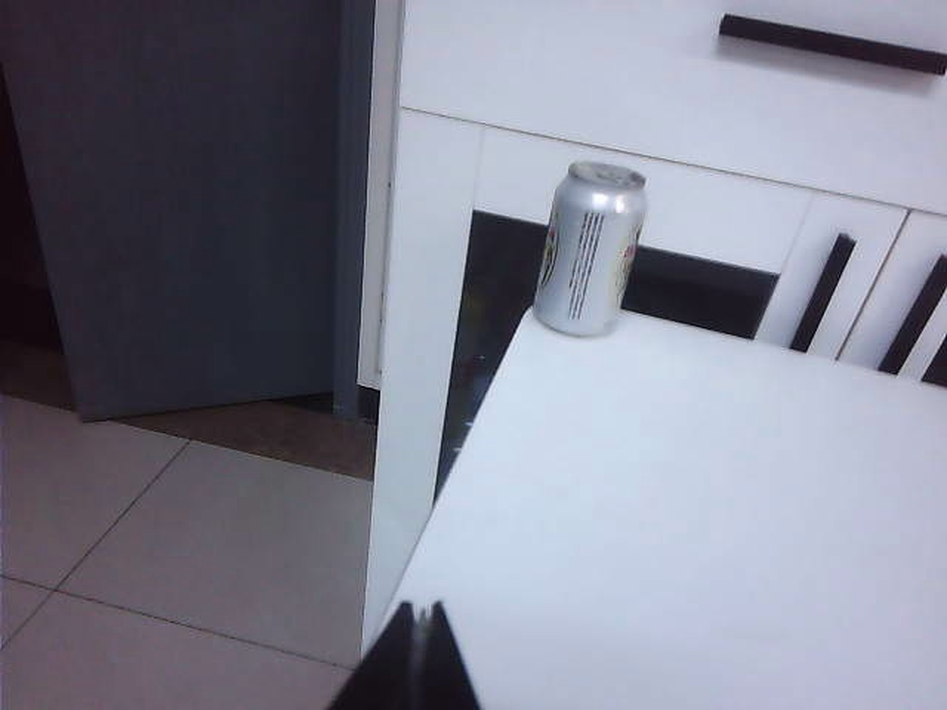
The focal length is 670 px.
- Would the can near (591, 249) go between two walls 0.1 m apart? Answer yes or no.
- yes
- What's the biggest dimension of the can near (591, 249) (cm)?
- 12 cm
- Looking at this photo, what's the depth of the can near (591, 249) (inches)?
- 18 in
